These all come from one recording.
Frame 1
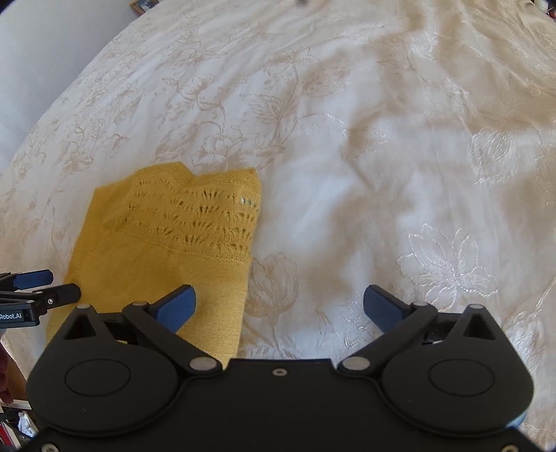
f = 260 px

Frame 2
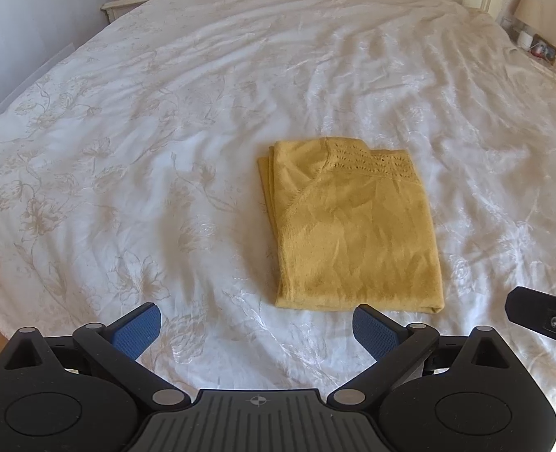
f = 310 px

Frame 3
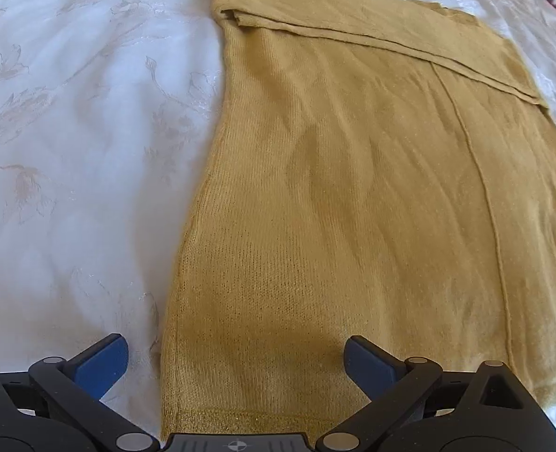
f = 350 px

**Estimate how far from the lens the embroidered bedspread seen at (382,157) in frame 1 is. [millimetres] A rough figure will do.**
approx. 186 mm

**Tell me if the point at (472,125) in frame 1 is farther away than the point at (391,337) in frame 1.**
yep

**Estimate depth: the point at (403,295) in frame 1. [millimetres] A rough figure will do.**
approx. 141 mm

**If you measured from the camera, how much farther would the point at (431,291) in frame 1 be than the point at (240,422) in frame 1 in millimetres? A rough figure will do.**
approx. 97 mm

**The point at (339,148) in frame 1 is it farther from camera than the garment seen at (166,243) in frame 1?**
yep

